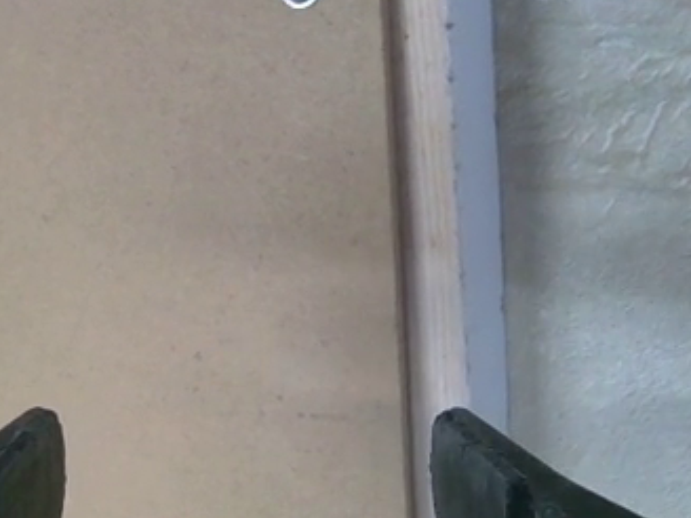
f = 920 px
Is the distance from the camera to the spot at (112, 81) smaller than the distance from the camera to the spot at (652, 173)? True or false? Answer: False.
Taking depth into account, what's the distance between the spot at (112, 81) and the spot at (346, 348)? Answer: 3.2 inches.
Based on this photo, what's the distance between the spot at (652, 173) and the spot at (125, 11)? Answer: 4.5 inches.
Of the spot at (677, 346) and the spot at (125, 11), which has the smaller depth? Answer: The spot at (677, 346).
which one is more distant the spot at (346, 348) or the spot at (601, 127) Answer: The spot at (346, 348).
Check whether the distance from the camera to the spot at (588, 407) exceeds 9.9 inches. True or false? Answer: False.
Calculate the distance from the spot at (588, 407) to the spot at (677, 346). Answer: 0.8 inches.
